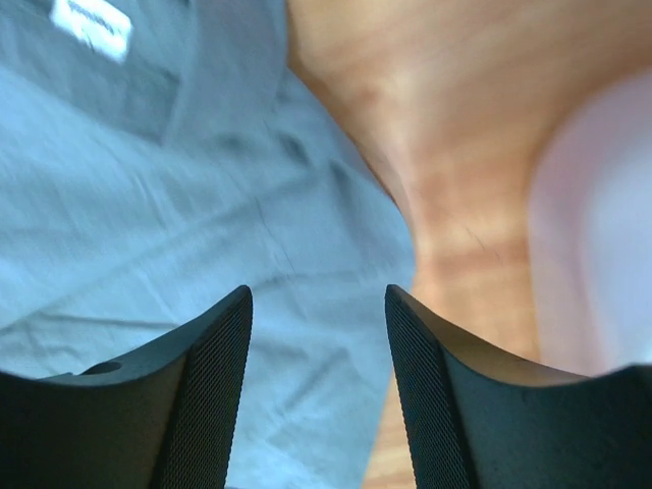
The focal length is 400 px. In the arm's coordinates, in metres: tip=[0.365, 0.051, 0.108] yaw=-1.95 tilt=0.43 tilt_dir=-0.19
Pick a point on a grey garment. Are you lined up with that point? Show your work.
Grey garment: at (132, 224)
Spot straight below the gripper: (333, 211)
Error right in the image ≈ -0.124 m
Error up in the image ≈ -0.012 m
Image right, in the arm's axes = (cos(yaw), sin(yaw)) = (cos(-1.95), sin(-1.95)) = (-0.370, -0.929)
Image up, in the arm's axes = (-sin(yaw), cos(yaw)) = (0.929, -0.370)
Move = error right * image right + error up * image up = -0.124 * (-0.370, -0.929) + (-0.012) * (0.929, -0.370) = (0.035, 0.120) m
Target = tip + move = (0.365, 0.051) + (0.035, 0.120) = (0.400, 0.171) m
Distance to move = sqrt(0.035^2 + 0.120^2) = 0.125 m
Lined up (within 0.02 m)? 0.125 >= 0.02, so no
